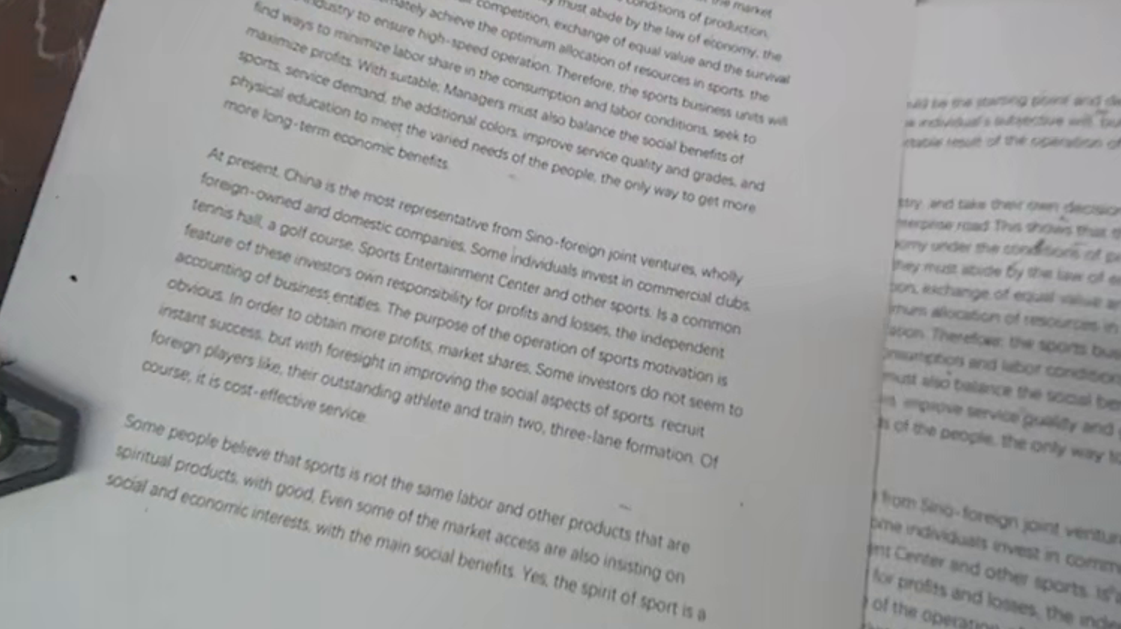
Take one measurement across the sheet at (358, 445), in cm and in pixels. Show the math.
Real span ~ 21.4 cm
Edges: (0, 323), (860, 617)
Apparent span = sqrt((860 - 0)**2 + (617 - 323)**2) = 909 px
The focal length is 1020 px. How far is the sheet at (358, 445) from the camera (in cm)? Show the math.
Depth = focal length * real span / apparent span = 1020 * 21.4 / 909 = 24.0 cm
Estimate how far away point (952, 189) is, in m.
0.261
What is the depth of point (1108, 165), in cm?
24.8
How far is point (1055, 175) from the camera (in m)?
0.251
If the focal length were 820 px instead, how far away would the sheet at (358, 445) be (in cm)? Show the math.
Depth = focal length * real span / apparent span = 820 * 21.4 / 909 = 19.3 cm
